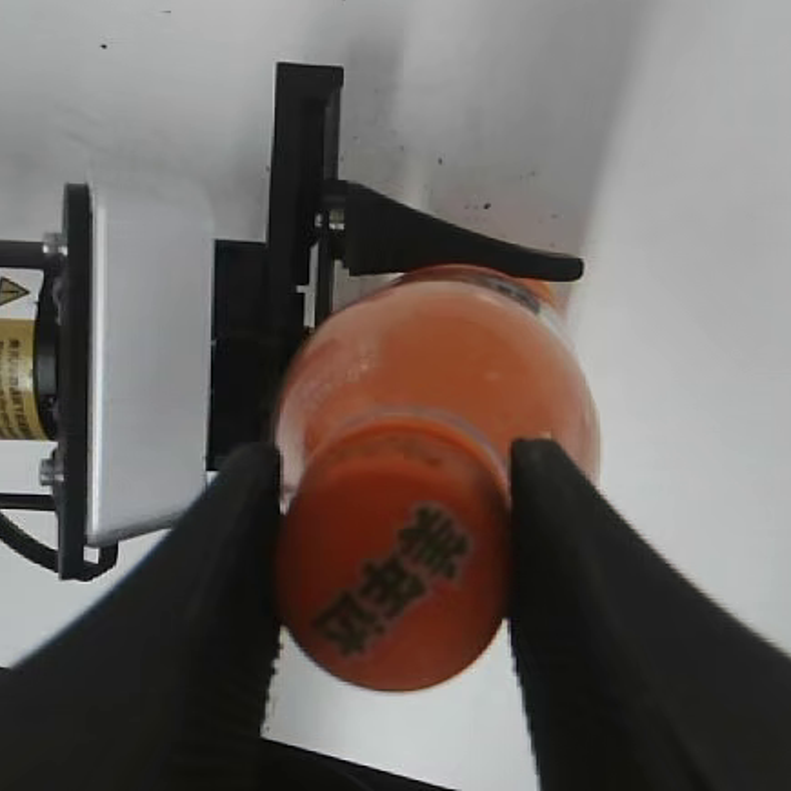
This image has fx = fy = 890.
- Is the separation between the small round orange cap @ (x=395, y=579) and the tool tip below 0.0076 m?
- no
